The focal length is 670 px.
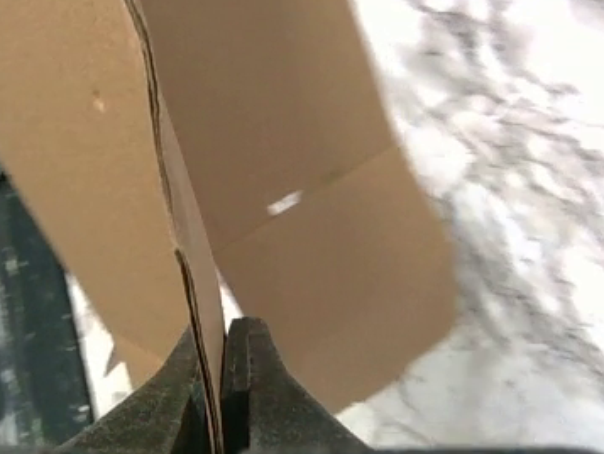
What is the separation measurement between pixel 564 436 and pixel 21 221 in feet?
1.346

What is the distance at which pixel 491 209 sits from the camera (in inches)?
13.44

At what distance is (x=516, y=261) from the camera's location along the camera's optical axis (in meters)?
0.327

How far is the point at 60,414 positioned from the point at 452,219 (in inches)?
11.05

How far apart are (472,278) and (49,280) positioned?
30.2 cm

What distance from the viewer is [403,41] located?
0.400 meters

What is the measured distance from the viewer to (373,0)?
1.378 feet

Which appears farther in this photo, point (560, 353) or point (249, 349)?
point (560, 353)

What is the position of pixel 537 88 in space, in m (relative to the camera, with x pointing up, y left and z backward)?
(0.071, -0.120, -0.351)

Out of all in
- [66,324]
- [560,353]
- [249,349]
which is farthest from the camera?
[66,324]

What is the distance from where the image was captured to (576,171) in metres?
0.328

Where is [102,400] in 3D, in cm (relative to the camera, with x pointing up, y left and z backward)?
(-11.1, 12.8, -41.6)

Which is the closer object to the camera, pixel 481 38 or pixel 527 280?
pixel 527 280

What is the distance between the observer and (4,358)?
0.467 meters

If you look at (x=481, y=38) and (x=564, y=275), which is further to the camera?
(x=481, y=38)

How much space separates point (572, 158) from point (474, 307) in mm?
86

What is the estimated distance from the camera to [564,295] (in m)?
0.312

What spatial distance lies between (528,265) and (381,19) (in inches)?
7.07

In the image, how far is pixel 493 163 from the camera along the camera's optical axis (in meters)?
0.349

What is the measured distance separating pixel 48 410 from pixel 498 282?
0.986 ft

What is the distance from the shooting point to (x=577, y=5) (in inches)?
14.04

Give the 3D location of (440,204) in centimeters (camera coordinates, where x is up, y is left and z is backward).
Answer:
(1.2, -7.2, -35.6)

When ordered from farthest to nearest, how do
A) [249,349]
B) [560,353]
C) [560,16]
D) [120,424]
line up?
[560,16], [560,353], [249,349], [120,424]
